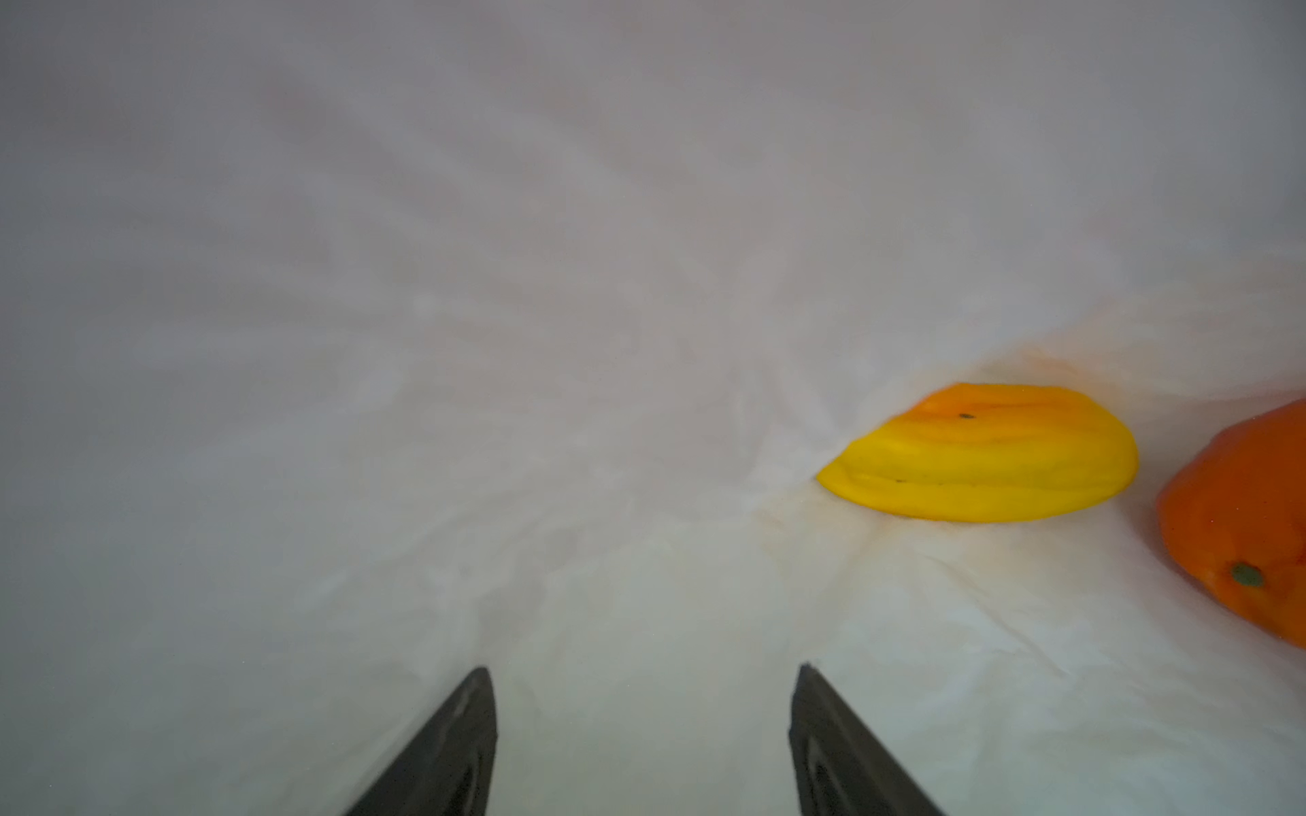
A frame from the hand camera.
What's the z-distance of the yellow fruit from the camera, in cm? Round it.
18 centimetres.
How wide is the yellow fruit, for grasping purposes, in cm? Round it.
6 centimetres.
